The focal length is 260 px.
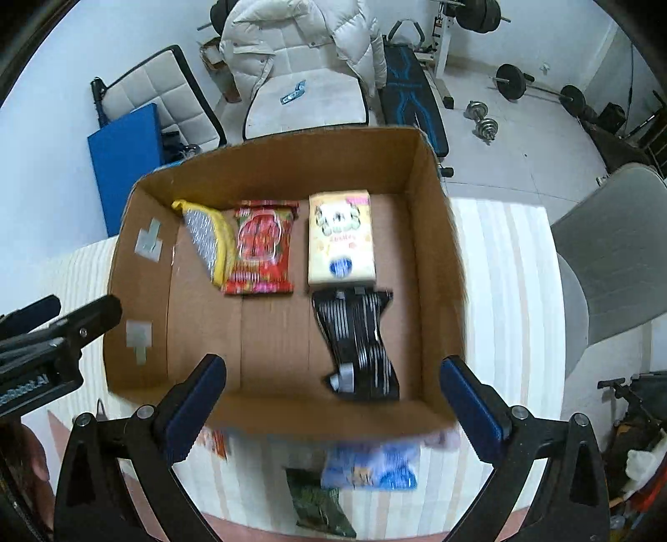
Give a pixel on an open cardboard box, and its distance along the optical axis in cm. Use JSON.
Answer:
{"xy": [434, 234], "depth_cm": 20.3}

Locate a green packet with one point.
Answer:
(319,507)

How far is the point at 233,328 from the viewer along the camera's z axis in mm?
279

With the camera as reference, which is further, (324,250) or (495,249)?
(495,249)

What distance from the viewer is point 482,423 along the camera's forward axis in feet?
0.207

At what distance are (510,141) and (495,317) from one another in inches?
56.02

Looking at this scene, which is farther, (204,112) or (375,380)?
(204,112)

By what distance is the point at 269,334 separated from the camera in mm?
273

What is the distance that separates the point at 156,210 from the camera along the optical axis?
0.870 feet

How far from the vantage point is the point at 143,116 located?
507mm

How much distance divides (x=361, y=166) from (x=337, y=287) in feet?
0.408

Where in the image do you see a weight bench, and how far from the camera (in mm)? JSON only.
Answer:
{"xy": [411, 96], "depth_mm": 959}

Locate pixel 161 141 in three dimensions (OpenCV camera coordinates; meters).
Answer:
(-0.535, -0.448, 0.592)

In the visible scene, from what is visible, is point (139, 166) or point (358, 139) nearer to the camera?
point (358, 139)

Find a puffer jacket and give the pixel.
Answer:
(295, 19)

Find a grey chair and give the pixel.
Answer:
[617, 250]

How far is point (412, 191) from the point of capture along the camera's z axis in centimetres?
24.9

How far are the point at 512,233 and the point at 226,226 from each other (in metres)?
0.352

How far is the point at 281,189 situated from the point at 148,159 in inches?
25.41

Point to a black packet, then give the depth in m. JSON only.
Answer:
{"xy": [359, 342], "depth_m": 0.231}

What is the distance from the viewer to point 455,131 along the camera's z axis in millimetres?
1074

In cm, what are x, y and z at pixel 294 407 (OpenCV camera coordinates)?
(-3.4, 11.6, 21.9)

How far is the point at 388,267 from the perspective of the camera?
0.271 m
